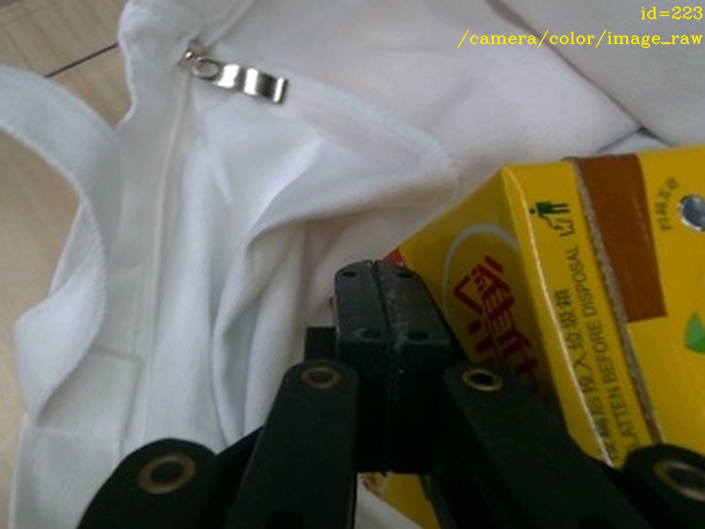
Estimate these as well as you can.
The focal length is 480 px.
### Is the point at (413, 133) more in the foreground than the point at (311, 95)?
Yes

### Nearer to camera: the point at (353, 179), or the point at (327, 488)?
The closer one is the point at (327, 488).

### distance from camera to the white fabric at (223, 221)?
Approximately 0.138 metres.

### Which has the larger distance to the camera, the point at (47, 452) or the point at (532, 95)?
The point at (532, 95), by depth.

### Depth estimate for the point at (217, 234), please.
Estimated at 0.135 metres.

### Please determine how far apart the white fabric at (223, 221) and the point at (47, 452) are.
Just about 0.078 metres.

